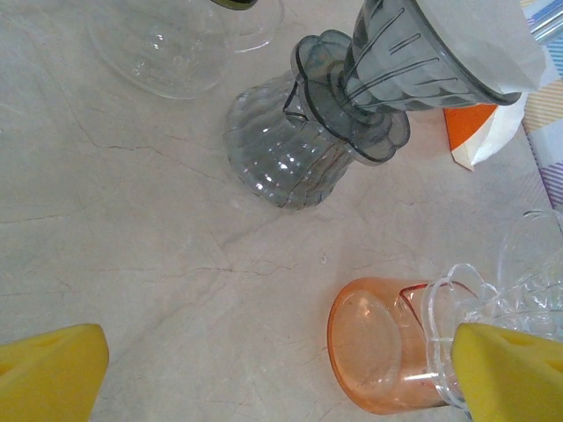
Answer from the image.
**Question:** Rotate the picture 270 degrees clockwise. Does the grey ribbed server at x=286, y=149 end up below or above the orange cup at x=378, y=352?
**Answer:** below

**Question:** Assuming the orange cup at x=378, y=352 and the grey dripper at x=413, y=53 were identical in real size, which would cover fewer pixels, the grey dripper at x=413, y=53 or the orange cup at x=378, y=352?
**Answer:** the orange cup

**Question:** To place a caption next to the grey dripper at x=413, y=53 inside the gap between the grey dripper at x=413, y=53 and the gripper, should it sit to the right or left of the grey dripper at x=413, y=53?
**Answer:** left

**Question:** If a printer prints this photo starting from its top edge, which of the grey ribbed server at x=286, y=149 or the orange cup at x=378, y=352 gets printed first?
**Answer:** the grey ribbed server

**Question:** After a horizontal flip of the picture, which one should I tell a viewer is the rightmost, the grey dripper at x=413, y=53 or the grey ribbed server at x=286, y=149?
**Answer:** the grey ribbed server

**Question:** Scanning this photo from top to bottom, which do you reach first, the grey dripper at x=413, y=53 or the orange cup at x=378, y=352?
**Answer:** the grey dripper

